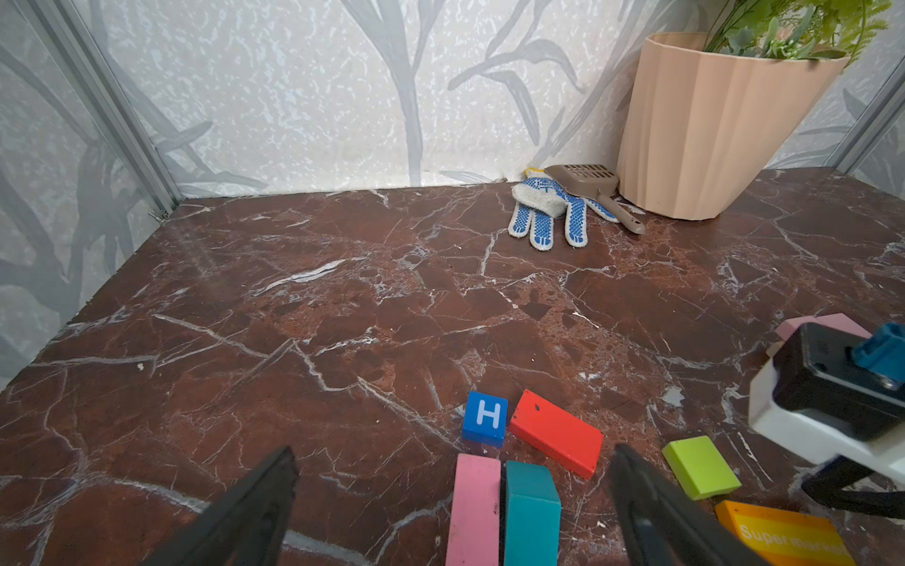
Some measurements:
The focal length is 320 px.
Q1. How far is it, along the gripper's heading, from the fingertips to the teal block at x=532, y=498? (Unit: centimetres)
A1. About 5.0 centimetres

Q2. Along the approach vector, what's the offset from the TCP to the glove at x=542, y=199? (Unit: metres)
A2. About 0.378 metres

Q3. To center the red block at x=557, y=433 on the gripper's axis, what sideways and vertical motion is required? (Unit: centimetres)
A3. 7.7 centimetres right, then 10.3 centimetres down

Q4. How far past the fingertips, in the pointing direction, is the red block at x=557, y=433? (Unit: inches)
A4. About 3.7 inches

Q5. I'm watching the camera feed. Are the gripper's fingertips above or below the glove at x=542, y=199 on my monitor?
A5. Below

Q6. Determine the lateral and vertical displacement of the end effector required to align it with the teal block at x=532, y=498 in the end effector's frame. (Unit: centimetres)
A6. 4.9 centimetres right, then 10.0 centimetres down

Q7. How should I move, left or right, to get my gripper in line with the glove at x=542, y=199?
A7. Right

